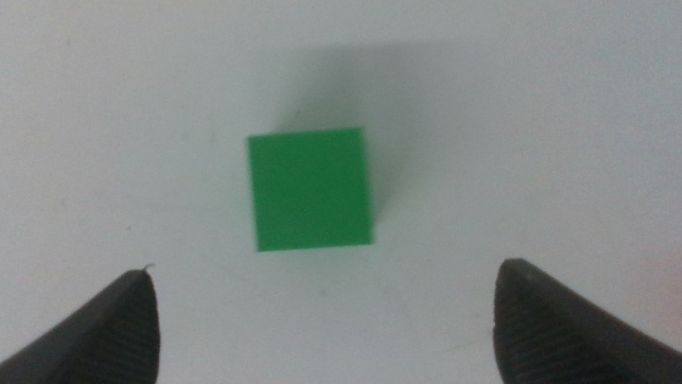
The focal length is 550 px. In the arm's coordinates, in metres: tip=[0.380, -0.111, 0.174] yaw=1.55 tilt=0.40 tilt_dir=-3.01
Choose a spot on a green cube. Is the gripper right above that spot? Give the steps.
Green cube: pixel (311, 186)
Going straight down, the gripper lands at: (340, 238)
Gap right in the picture ≈ -0.011 m
Gap up in the picture ≈ 0.022 m
Picture right, in the arm's axes = (cos(yaw), sin(yaw)) = (cos(1.55), sin(1.55)) = (0.021, 1.000)
Picture up, in the arm's axes = (-sin(yaw), cos(yaw)) = (-1.000, 0.021)
Move = gap right · picture right + gap up · picture up = -0.011 · (0.021, 1.000) + 0.022 · (-1.000, 0.021) = (-0.022, -0.011) m
New position = tip + move = (0.380, -0.111) + (-0.022, -0.011) = (0.358, -0.122) m
Distance to move = √((-0.022)² + (-0.011)²) = 0.025 m
Lined up (within 0.02 m)? 0.025 ≥ 0.02, so no
